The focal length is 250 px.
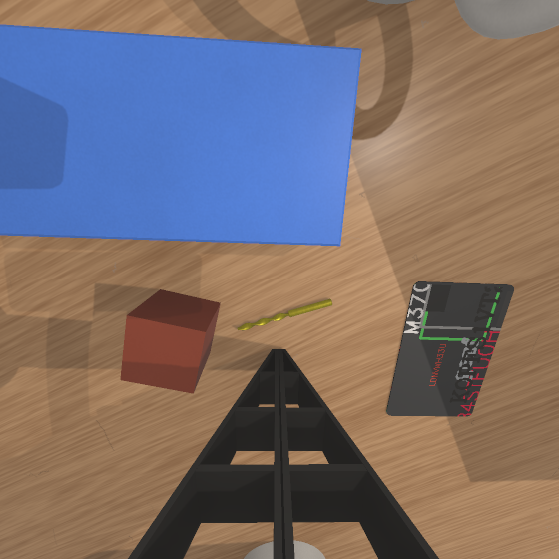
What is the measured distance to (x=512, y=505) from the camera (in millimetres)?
181

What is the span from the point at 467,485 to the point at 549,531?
3.68 inches

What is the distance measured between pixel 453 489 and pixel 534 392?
88mm

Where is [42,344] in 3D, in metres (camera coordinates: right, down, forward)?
(-0.125, 0.034, 0.131)

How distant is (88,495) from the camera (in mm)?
164

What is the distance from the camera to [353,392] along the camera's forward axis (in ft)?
0.482

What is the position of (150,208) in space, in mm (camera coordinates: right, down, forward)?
(-40, -22, 77)

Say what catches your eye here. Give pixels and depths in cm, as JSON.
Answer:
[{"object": "cube", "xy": [169, 340], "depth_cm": 9.9}, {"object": "card", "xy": [446, 347], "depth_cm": 13.9}, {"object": "box", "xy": [174, 137], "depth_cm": 7.1}]

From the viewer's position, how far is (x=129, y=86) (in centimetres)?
6.7

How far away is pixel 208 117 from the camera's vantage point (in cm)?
7.0

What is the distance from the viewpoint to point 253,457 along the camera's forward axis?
0.522 feet

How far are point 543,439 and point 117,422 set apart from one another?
0.271m

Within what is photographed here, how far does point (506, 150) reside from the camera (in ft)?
0.364

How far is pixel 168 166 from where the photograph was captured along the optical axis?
7.3cm
